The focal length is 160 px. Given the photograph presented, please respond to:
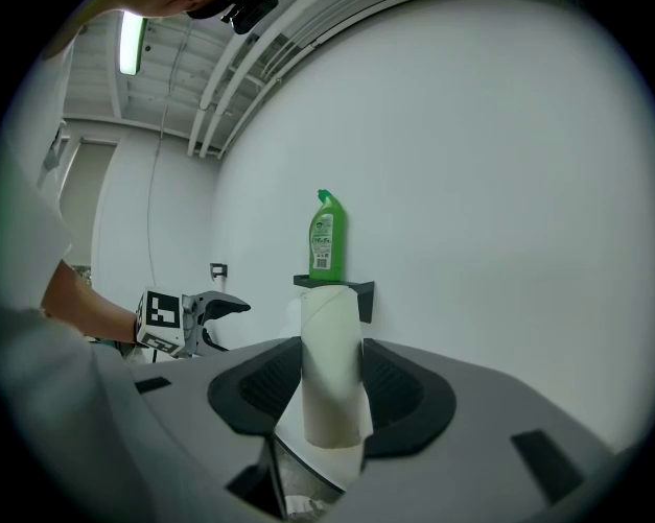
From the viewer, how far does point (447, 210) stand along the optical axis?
234mm

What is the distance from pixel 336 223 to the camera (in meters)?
0.368

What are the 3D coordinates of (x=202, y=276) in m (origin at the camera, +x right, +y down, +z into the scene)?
(-1.602, 0.187, 1.716)

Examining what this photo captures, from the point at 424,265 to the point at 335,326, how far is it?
23.6 centimetres

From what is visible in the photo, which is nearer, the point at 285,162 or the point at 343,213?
the point at 343,213

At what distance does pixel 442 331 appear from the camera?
0.231 meters

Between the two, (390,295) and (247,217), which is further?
(247,217)

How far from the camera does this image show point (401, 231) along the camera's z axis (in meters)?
0.293

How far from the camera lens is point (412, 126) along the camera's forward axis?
0.268 meters

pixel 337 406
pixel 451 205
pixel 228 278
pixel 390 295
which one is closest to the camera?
pixel 337 406

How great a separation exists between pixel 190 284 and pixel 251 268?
62.84 inches

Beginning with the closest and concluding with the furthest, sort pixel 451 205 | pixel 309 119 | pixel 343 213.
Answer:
pixel 451 205 < pixel 343 213 < pixel 309 119

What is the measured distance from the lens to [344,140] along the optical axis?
0.398 m

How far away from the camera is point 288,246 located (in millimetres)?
541

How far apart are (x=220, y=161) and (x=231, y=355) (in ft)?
9.582

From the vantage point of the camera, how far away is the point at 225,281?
113.1cm

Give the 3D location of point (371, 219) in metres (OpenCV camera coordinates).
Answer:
(0.098, -0.094, 0.339)

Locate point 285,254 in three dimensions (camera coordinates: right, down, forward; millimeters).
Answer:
(-149, -26, 552)

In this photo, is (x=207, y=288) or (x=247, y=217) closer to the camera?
(x=247, y=217)

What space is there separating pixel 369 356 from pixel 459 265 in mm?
240

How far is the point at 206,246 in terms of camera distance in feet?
5.848

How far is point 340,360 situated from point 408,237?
0.863 ft

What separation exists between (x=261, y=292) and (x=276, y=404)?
2.151 feet
